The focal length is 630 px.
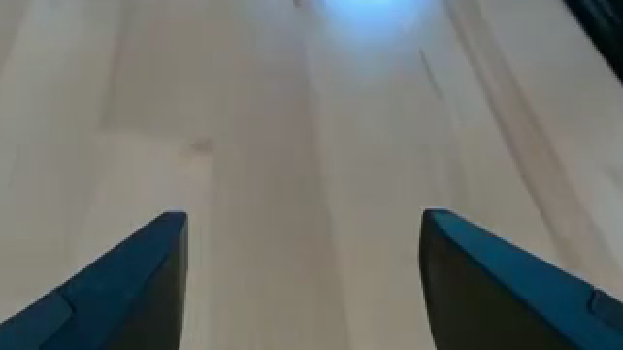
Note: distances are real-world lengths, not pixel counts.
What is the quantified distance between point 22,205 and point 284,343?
0.10 metres

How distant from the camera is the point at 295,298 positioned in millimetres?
223

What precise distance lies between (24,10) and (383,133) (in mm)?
184

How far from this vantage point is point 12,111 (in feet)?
0.81

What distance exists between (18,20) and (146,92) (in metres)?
0.08

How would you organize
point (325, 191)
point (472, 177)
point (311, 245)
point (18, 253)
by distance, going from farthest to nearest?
point (472, 177) > point (325, 191) > point (311, 245) > point (18, 253)

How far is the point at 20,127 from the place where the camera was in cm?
24.2

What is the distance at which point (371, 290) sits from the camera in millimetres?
233

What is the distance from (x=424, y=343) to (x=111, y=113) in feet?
0.50

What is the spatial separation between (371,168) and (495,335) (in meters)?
0.19

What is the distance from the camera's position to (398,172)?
0.914 feet

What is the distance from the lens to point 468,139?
0.998 ft

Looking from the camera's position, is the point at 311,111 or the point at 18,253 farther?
the point at 311,111

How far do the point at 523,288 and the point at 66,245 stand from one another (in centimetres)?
17.4

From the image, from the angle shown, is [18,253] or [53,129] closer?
[18,253]

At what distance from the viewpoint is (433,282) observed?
0.10 meters

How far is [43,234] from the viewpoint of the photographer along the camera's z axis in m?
0.21

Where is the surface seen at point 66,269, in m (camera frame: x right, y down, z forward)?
(-0.083, 0.032, 0.207)

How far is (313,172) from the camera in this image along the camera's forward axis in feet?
0.87

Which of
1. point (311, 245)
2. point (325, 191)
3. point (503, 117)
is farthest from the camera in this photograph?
point (503, 117)

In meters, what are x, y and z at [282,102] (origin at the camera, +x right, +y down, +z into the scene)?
(-0.014, -0.034, 0.291)

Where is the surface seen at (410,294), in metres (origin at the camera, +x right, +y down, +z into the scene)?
(0.035, 0.043, 0.236)
